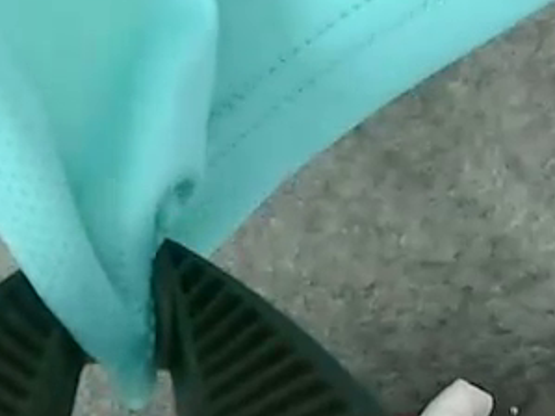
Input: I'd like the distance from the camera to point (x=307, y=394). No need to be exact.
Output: The camera's distance to point (x=307, y=394) comes out to 4 inches.
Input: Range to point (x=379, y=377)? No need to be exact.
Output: The distance between the lens and point (x=379, y=377) is 9 inches.
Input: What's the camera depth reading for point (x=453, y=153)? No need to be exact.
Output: From the lens, point (x=453, y=153) is about 7 inches away.
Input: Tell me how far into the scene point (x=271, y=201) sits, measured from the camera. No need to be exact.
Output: From the lens, point (x=271, y=201) is about 8 inches away.
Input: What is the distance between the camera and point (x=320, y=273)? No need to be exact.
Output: The depth of point (x=320, y=273) is 8 inches.
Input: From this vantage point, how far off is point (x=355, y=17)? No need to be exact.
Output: Measured from the camera, point (x=355, y=17) is 6 inches away.
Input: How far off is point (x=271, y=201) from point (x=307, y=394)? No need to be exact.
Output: Point (x=307, y=394) and point (x=271, y=201) sit about 4 inches from each other.
